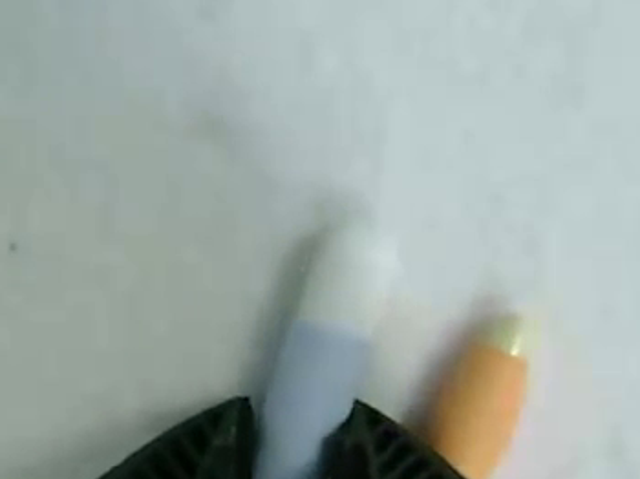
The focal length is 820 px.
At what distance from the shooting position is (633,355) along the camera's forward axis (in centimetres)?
14.9

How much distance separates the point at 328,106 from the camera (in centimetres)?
14.6

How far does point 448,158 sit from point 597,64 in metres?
0.030

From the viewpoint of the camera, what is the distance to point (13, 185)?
14.5 centimetres

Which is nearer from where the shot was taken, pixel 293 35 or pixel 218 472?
pixel 218 472

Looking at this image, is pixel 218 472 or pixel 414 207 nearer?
pixel 218 472

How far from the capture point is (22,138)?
5.70 inches

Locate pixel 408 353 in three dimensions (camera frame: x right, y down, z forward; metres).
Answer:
(0.016, 0.021, 0.149)

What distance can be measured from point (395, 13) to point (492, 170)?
3.2cm

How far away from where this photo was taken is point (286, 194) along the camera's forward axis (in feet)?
0.481

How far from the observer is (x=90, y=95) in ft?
0.475

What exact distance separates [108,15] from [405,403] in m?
0.086

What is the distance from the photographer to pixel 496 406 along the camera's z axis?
0.142 m

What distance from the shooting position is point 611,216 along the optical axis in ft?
0.483

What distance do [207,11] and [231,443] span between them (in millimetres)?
73

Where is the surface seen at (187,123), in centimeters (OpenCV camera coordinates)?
(-2.3, -2.0, 14.5)

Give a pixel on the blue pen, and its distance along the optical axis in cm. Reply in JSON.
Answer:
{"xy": [324, 337], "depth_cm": 13.9}
